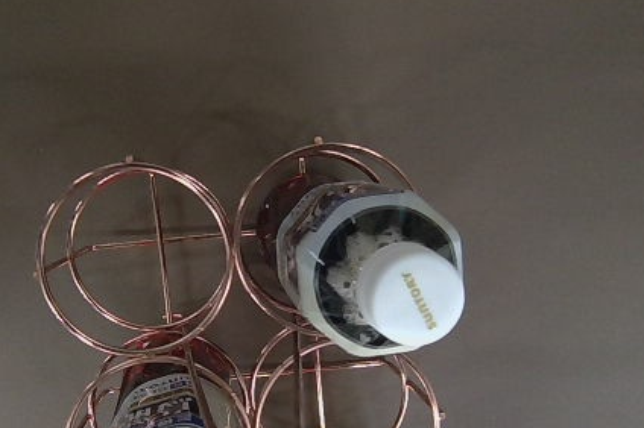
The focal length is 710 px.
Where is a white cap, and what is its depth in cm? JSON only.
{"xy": [410, 290], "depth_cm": 22.8}
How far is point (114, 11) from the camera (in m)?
0.417
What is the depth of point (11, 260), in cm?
44.8
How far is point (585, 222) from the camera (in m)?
0.416
